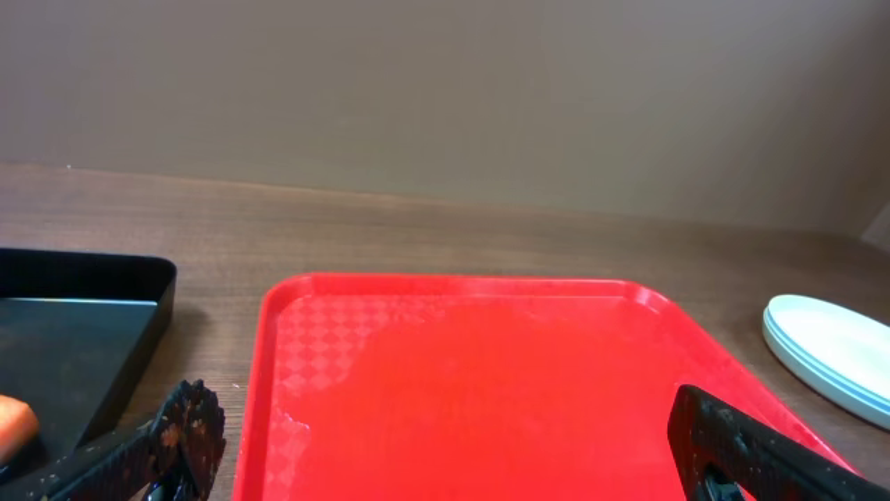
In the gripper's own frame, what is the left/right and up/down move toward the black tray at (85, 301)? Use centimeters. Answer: left 27.2cm, down 11.0cm
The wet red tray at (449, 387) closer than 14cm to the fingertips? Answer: no
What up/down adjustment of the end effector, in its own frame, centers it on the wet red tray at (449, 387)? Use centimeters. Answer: down 16.4cm
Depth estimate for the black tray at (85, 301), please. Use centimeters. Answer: 33.7cm
